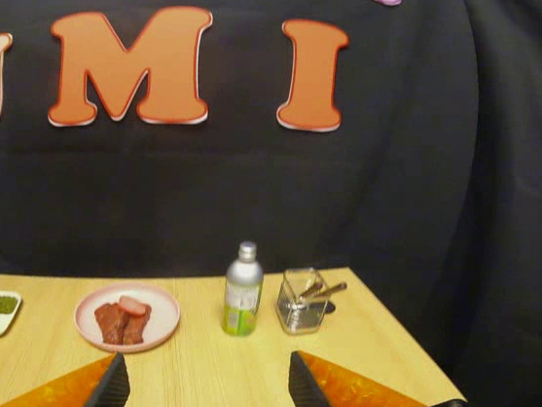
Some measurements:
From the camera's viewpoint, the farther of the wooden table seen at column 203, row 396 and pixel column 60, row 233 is pixel column 60, row 233.
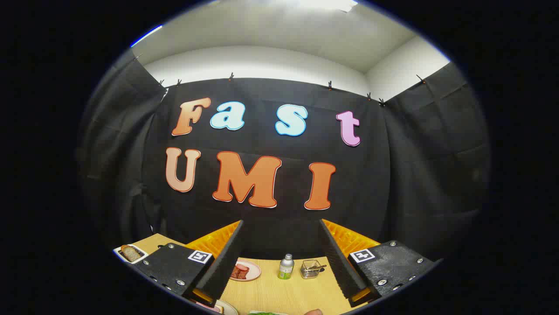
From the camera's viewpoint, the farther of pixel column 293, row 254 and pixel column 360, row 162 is pixel column 360, row 162.
